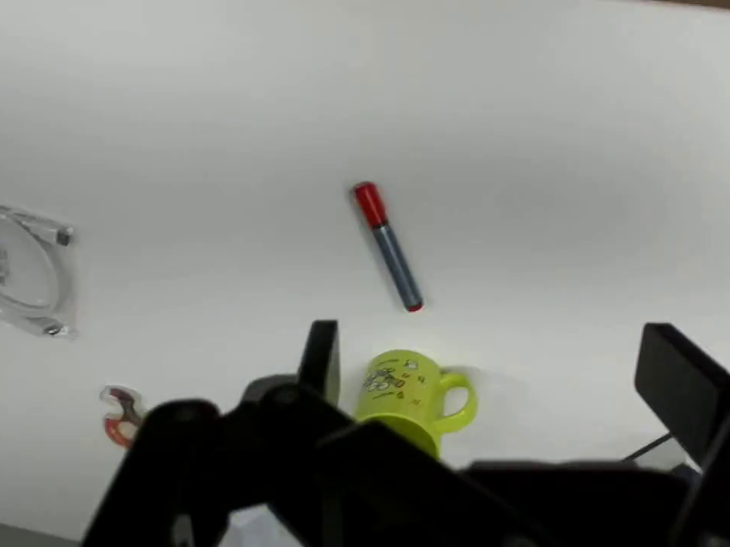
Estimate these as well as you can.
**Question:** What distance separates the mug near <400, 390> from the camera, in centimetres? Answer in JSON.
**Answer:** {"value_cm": 49.8}

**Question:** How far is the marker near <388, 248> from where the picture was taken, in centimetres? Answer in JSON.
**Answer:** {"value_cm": 49.2}

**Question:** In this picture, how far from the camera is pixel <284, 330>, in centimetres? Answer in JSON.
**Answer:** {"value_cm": 58.0}

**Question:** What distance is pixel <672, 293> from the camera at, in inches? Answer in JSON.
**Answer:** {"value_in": 18.9}

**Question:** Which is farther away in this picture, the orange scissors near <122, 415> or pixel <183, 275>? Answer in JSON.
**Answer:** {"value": "orange scissors near <122, 415>"}

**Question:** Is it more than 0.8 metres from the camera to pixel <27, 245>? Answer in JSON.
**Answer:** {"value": false}

